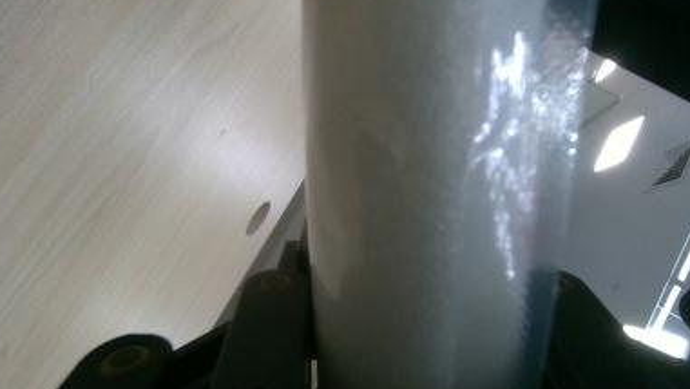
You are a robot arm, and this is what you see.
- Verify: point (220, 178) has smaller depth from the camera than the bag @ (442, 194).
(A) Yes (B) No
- (B)
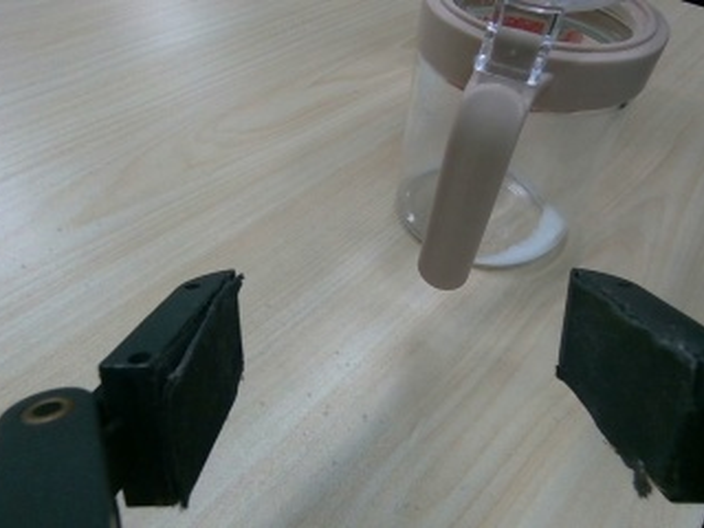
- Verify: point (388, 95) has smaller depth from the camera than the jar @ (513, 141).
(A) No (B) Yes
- (A)
